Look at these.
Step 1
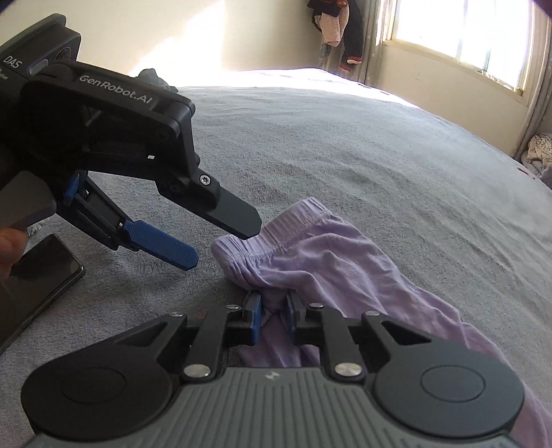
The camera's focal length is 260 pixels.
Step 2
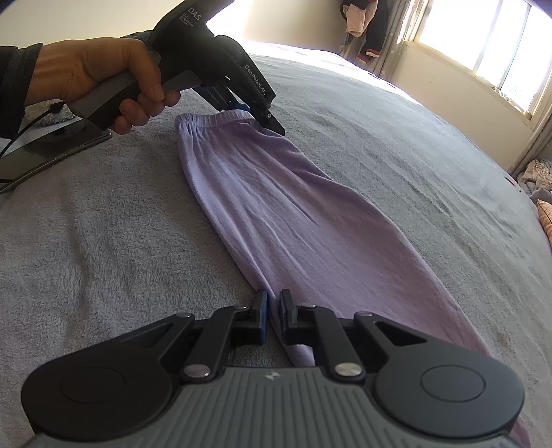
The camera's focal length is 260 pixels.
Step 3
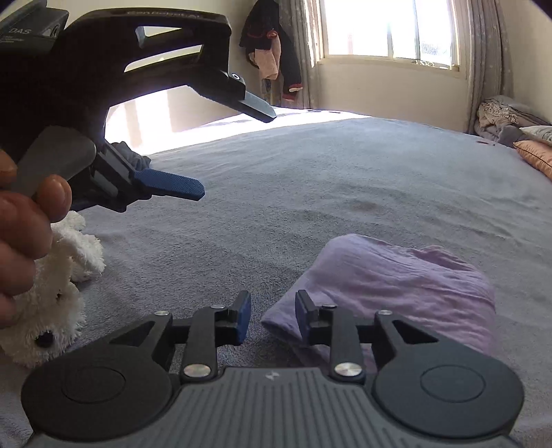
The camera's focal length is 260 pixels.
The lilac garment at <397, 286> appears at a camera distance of 19.6 centimeters.
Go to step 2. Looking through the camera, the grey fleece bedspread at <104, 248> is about 15.0 centimeters away.
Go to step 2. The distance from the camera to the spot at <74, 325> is 11.0 centimeters.
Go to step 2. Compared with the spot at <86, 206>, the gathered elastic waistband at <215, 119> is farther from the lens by 10.8 centimeters.
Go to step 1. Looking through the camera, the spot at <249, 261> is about 15.5 centimeters away.
